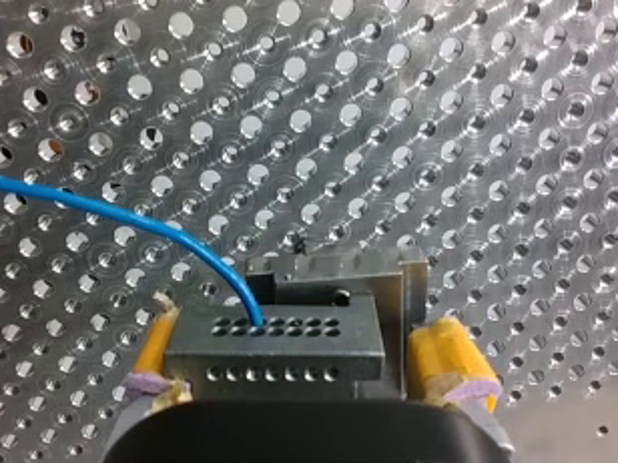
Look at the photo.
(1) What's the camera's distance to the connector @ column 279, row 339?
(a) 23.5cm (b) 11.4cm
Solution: b
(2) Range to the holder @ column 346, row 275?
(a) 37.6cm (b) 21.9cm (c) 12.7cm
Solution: c
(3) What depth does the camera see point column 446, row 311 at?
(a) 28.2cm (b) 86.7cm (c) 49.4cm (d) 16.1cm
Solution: a
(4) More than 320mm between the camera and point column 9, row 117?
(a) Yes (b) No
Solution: b
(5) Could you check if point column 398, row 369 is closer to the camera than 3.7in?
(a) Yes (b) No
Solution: b
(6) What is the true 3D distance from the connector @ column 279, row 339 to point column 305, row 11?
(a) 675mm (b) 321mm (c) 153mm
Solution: c
